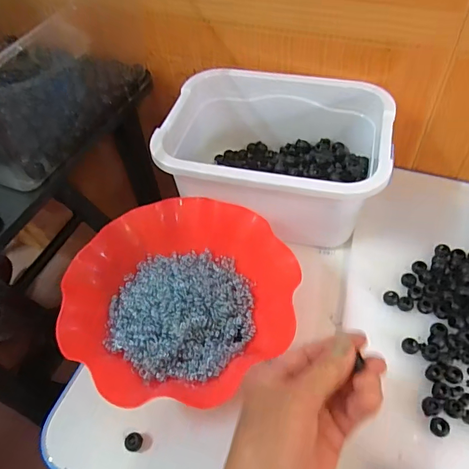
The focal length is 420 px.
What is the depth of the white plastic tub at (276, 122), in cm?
50.7
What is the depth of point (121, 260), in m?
0.400
